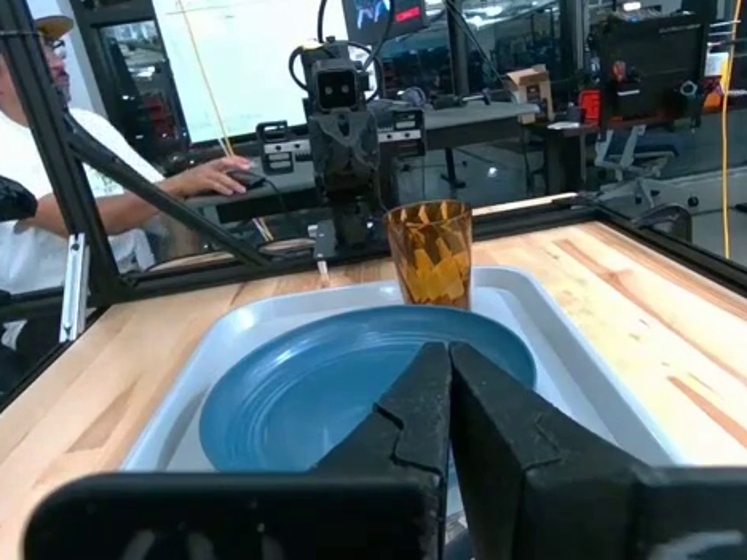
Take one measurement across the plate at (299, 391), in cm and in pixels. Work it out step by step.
Physical size ≈ 23.7 cm
Opposite edges: (200, 436), (501, 325)
Size in pixels = sqrt((501 - 200)^2 + (436 - 325)^2) = 321 px
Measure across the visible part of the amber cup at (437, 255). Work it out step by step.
Physical size ≈ 7.5 cm
Opposite edges: (391, 255), (470, 255)
Size in pixels = 470 - 391 = 79 px
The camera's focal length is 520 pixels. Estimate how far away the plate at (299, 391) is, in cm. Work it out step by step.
Distance = focal length * physical size / size in pixels = 520 * 23.7 / 321 = 38.4 cm
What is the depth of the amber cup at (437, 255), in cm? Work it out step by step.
Distance = focal length * physical size / size in pixels = 520 * 7.5 / 79 = 49.4 cm
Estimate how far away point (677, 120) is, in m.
2.230
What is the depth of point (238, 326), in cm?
56.4
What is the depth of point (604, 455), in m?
0.061
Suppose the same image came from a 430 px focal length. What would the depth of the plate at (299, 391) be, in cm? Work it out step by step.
Distance = focal length * physical size / size in pixels = 430 * 23.7 / 321 = 31.7 cm
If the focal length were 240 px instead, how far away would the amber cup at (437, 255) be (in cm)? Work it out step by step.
Distance = focal length * physical size / size in pixels = 240 * 7.5 / 79 = 22.8 cm
